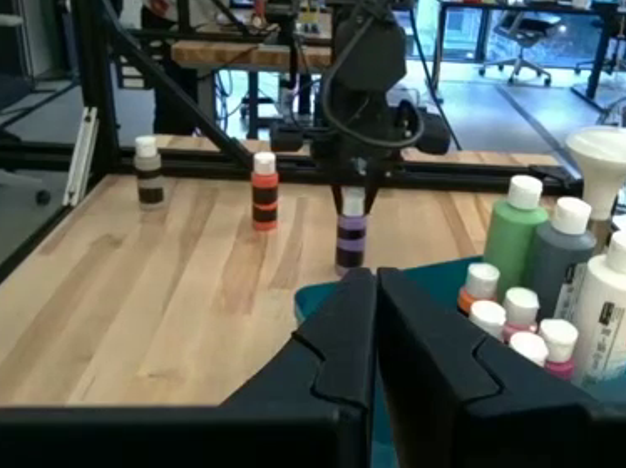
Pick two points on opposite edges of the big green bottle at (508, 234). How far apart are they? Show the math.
Actual span: about 3.9 cm
Edge pixels: (489, 227), (531, 243)
Apparent span = sqrt((531 - 489)^2 + (243 - 227)^2) = 45 px
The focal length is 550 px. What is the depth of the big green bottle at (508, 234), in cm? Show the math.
Depth = focal length * actual span / apparent span = 550 * 3.9 / 45 = 47.7 cm
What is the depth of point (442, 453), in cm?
6.7
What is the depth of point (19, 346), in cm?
49.5
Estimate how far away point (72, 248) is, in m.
0.648
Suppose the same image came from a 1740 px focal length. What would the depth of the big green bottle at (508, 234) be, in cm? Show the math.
Depth = focal length * actual span / apparent span = 1740 * 3.9 / 45 = 150.8 cm
